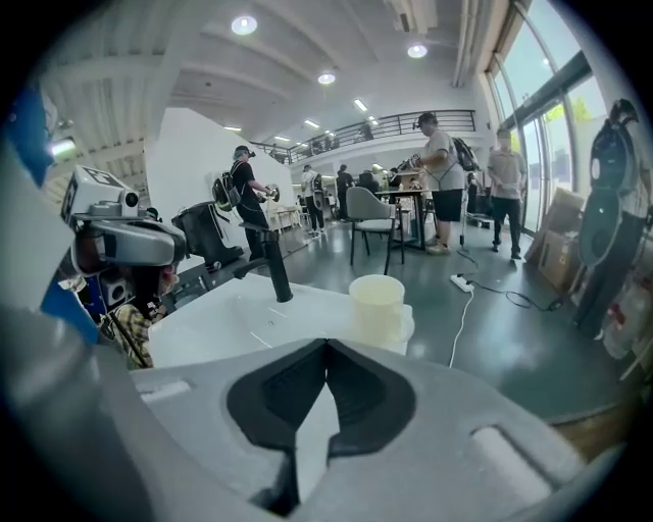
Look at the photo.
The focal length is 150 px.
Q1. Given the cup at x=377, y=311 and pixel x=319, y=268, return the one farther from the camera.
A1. Pixel x=319, y=268

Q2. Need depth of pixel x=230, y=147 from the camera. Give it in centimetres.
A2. 298.1 cm

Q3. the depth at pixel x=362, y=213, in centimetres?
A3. 128.1 cm

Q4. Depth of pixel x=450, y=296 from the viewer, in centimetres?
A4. 96.7 cm

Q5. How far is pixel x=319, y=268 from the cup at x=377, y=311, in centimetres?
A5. 156.1 cm

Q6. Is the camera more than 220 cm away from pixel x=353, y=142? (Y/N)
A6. Y

